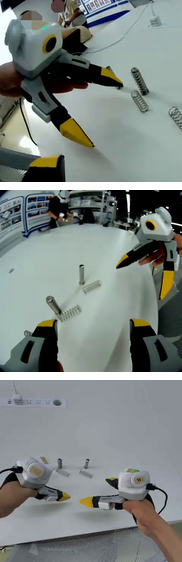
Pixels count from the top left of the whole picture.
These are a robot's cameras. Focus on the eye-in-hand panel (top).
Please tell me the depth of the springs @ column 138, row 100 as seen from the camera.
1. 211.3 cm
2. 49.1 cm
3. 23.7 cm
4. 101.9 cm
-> 3. 23.7 cm
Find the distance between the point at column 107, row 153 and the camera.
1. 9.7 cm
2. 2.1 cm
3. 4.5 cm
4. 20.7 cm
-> 4. 20.7 cm
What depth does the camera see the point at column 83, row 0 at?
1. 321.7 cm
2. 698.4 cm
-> 1. 321.7 cm
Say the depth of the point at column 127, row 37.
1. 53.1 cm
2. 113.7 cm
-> 1. 53.1 cm
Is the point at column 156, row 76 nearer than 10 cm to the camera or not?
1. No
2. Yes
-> 1. No
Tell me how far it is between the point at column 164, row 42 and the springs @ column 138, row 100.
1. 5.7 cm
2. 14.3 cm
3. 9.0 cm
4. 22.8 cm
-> 4. 22.8 cm
